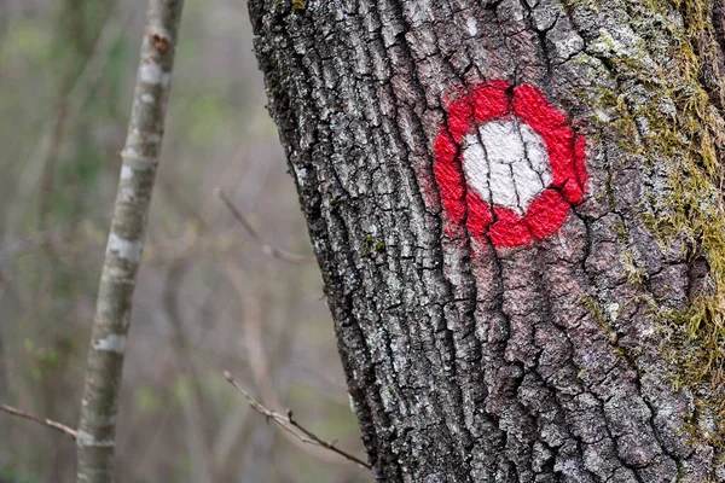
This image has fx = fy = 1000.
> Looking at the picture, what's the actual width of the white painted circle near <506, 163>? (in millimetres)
Best guess: 53 mm.
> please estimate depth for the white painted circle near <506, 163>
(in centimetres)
It's about 58.0 cm away.
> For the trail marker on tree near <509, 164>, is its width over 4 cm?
Yes
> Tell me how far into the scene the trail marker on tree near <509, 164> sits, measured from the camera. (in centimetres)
58.0 cm.
